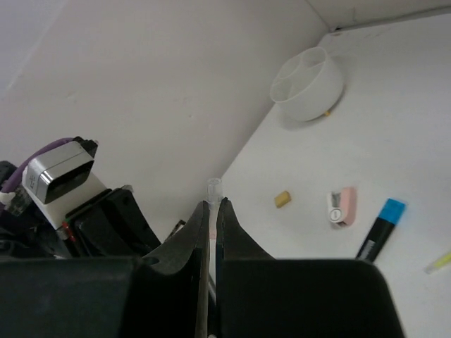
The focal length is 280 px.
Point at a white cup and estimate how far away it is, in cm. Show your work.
Pixel: (307, 84)
Edges: (287, 62), (328, 108)
Apparent size = sqrt((328 - 287)^2 + (108 - 62)^2) = 62 px
Real size: about 14.1 cm
Distance = focal length * real size / apparent size = 280 * 14.1 / 62 = 63.7 cm
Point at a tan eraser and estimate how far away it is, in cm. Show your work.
Pixel: (282, 198)
Edges: (275, 203), (289, 194)
Apparent size = sqrt((289 - 275)^2 + (203 - 194)^2) = 17 px
Real size: about 3.5 cm
Distance = focal length * real size / apparent size = 280 * 3.5 / 17 = 57.6 cm
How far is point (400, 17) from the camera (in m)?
0.61
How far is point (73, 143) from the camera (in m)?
0.23
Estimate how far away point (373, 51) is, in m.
0.61
